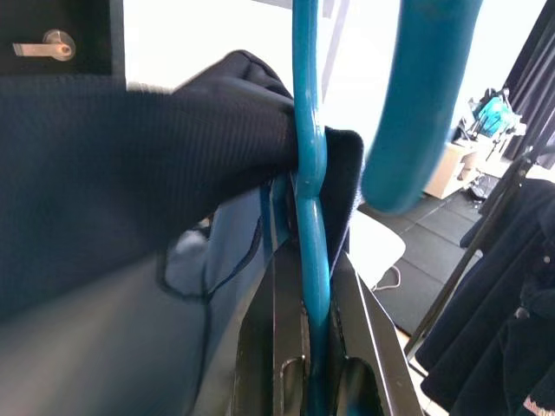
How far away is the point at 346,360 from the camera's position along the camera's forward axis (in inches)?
2.47

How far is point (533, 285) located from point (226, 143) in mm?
781

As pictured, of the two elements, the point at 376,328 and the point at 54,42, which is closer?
the point at 376,328

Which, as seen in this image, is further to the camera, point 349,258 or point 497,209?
point 497,209

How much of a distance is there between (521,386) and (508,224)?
30.2 centimetres

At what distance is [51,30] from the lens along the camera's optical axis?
0.697 metres

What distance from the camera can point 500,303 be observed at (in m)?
0.694

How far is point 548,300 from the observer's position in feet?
2.073

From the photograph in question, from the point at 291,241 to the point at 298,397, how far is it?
0.112ft

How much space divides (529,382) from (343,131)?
0.785 meters

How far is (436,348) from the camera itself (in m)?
0.797

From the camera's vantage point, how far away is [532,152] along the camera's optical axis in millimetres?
632

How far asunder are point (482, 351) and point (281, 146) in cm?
82.9

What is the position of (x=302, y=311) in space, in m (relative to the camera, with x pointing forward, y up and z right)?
(0.069, -0.021, 0.005)

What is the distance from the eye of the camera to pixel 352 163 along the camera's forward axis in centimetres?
7.9

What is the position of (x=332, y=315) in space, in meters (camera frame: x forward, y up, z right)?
(0.071, -0.023, 0.011)

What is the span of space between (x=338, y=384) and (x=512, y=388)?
2.603 ft

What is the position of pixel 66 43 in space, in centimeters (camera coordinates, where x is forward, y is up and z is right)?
(72.2, 32.6, -43.1)

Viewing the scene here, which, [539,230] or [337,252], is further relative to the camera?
[539,230]

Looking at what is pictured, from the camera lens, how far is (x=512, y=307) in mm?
680

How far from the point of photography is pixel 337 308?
0.232 ft
